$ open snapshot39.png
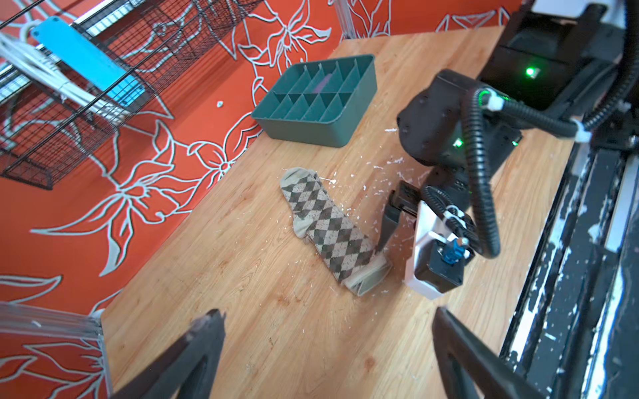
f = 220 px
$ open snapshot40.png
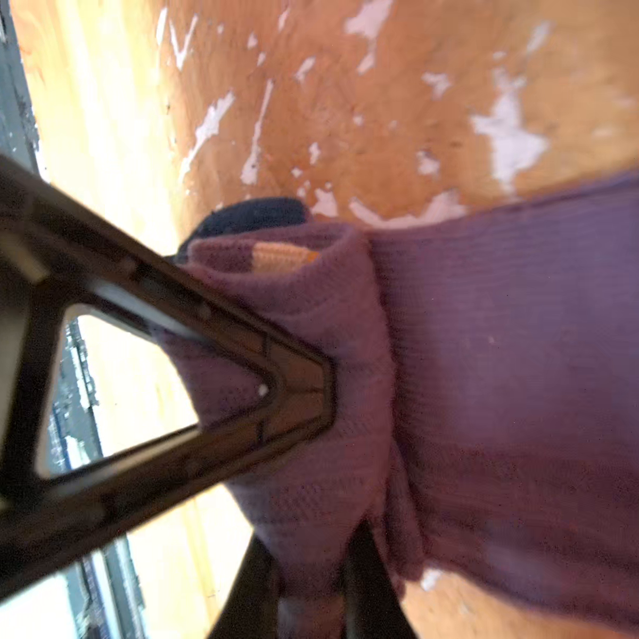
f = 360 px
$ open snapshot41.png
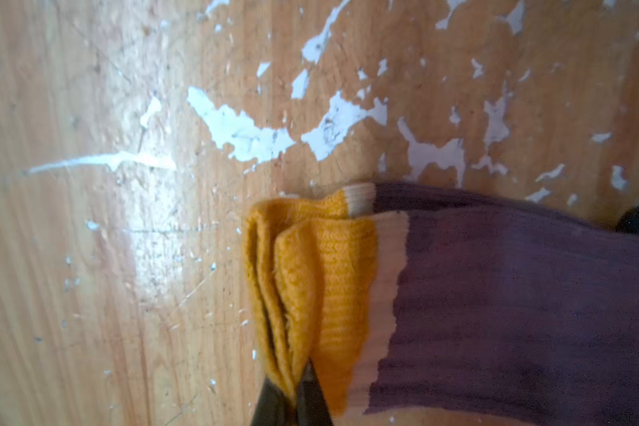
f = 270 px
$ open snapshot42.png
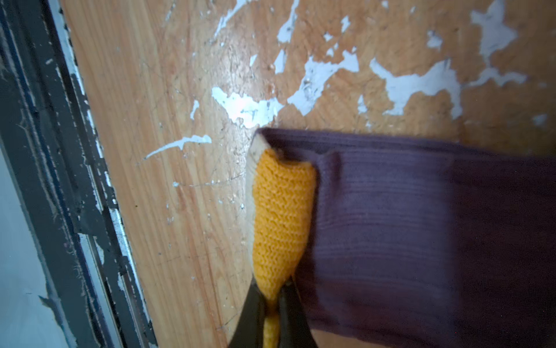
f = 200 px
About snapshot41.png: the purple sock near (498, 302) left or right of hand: right
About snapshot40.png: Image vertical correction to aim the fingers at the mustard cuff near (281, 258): up
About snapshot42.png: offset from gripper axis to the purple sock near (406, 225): right: 6 centimetres, then up: 3 centimetres
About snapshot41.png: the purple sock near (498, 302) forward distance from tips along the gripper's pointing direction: 3 centimetres
